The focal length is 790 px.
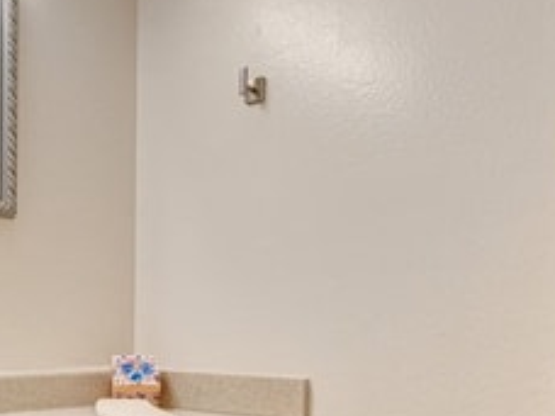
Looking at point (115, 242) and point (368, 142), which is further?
point (115, 242)

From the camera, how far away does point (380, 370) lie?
1.59 metres

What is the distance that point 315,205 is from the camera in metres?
1.76

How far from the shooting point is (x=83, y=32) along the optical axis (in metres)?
2.14

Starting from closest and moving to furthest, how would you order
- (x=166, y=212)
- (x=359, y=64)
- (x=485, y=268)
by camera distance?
(x=485, y=268) → (x=359, y=64) → (x=166, y=212)

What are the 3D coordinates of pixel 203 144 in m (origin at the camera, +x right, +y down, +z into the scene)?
(-0.19, -0.15, 2.02)

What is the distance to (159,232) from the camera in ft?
6.92

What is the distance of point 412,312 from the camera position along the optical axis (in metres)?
1.56

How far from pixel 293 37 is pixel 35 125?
670 millimetres

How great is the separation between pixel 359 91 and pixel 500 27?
0.32m

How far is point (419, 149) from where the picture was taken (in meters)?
1.60

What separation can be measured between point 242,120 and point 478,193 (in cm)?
66

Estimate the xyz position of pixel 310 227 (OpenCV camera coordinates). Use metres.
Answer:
(0.07, 0.05, 1.76)

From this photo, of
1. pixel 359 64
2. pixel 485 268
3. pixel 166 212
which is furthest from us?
pixel 166 212

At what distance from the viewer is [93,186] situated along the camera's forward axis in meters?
2.11

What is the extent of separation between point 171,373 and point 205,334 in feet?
0.47

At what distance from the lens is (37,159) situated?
200 cm

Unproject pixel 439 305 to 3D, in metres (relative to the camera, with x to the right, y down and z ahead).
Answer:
(0.31, 0.19, 1.52)

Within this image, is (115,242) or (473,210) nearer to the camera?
(473,210)

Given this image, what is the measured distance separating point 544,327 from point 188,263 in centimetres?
95

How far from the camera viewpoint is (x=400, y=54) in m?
1.67

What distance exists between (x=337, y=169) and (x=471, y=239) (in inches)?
14.1
